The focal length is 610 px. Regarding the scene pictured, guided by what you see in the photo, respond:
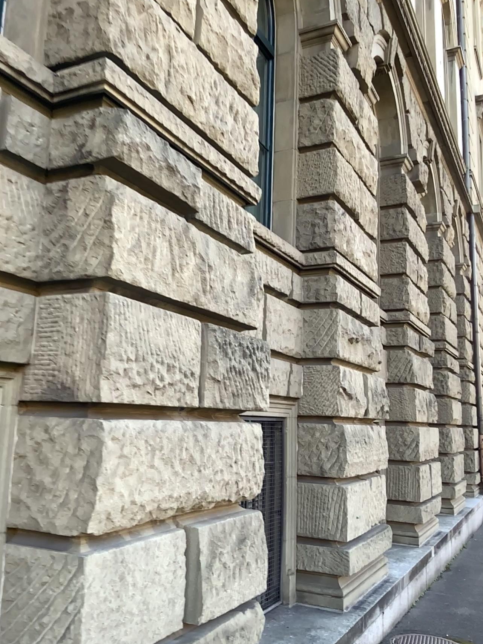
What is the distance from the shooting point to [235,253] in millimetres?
3664

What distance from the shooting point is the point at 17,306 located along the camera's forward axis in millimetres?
2478

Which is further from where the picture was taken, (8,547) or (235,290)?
(235,290)

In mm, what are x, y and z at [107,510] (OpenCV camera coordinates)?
(-519, 732, 2354)

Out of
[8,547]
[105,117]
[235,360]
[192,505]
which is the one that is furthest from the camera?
[235,360]

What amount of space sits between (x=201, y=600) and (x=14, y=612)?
93cm

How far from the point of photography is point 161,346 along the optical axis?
275 centimetres

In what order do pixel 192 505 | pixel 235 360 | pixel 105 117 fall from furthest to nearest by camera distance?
pixel 235 360 → pixel 192 505 → pixel 105 117

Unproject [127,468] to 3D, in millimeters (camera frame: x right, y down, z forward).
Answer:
(-459, 590, 2444)

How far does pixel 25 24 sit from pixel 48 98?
1.45ft

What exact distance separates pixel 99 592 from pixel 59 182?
1662 millimetres

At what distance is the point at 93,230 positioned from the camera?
98.6 inches

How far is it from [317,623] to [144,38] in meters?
4.14

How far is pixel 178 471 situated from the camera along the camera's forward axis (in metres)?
2.79

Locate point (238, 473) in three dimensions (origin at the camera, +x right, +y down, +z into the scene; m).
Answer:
(-0.02, 0.84, 3.38)

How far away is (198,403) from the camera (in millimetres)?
3033

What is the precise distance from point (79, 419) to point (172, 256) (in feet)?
3.05

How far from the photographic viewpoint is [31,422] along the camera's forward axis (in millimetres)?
2443

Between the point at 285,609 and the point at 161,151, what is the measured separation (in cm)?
368

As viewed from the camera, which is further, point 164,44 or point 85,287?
point 164,44

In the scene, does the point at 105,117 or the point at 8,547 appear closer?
the point at 8,547

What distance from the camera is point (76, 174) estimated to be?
2671mm

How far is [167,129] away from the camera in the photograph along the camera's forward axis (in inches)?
119
